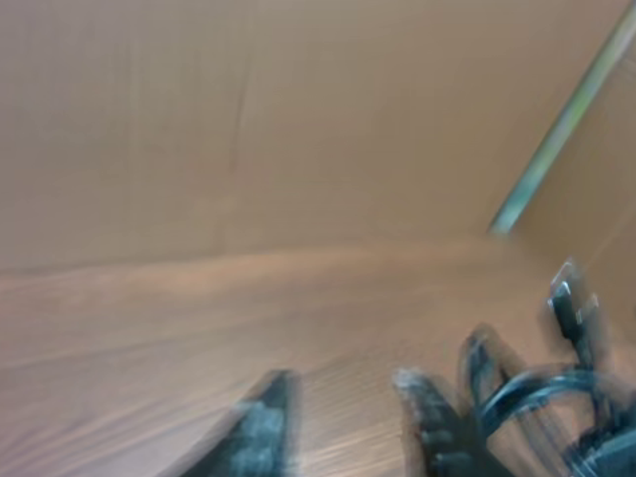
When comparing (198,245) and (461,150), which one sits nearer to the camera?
(198,245)

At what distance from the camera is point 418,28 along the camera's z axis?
25.50 inches

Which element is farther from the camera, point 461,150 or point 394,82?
point 461,150

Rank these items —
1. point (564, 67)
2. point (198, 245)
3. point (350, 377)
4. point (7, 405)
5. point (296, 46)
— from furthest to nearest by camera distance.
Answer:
1. point (564, 67)
2. point (198, 245)
3. point (350, 377)
4. point (296, 46)
5. point (7, 405)

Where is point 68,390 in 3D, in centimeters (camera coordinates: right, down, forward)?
(-29.2, 18.0, 54.0)

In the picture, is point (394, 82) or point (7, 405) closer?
point (7, 405)

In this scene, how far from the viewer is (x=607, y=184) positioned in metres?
0.850

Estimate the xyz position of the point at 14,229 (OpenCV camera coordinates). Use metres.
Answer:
(-0.406, -0.012, 0.621)

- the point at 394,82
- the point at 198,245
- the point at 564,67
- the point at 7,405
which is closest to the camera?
the point at 7,405

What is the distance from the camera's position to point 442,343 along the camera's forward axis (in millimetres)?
737

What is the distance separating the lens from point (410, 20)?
2.080 ft

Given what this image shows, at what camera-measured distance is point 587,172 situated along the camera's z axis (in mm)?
888

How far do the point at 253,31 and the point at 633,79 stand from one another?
73.4 centimetres

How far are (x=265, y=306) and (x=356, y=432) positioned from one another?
242 mm

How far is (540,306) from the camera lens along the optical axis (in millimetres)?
887

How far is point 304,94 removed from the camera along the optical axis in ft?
2.130

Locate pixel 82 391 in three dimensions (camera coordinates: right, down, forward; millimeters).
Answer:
(-278, 182, 542)

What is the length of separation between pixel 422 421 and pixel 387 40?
2.175ft

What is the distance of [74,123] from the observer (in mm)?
564

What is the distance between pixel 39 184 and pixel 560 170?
984 millimetres

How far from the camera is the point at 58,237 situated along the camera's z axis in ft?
2.139

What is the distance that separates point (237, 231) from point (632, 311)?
0.788 m

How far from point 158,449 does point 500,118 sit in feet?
2.597
